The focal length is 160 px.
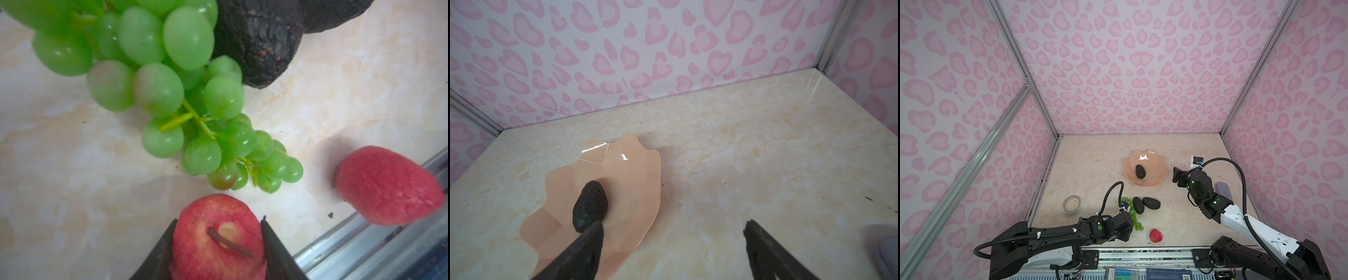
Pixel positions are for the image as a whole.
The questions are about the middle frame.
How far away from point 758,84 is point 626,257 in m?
0.499

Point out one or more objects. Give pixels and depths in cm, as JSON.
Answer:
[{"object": "bowl", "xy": [643, 170], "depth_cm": 32.1}]

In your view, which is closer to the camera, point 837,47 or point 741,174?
point 741,174

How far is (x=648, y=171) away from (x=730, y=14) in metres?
0.411

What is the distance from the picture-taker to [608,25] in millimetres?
409

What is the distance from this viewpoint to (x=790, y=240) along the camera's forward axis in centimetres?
22.8

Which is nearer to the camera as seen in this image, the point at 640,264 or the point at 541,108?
the point at 640,264

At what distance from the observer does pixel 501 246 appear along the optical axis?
1.047ft

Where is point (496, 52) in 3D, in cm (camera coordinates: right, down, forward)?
(-51.1, -23.7, 45.3)

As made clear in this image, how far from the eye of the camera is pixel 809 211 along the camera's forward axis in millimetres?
244

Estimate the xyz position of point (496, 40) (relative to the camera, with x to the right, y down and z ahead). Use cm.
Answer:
(-48.5, -25.9, 43.2)

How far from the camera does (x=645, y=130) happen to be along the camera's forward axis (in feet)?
1.441

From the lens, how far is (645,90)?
0.538 m

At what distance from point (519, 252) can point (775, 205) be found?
0.481 meters

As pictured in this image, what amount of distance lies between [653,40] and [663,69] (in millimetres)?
82

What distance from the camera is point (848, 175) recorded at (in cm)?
26.2

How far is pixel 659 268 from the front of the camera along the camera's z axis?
0.241 metres

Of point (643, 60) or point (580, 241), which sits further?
point (643, 60)
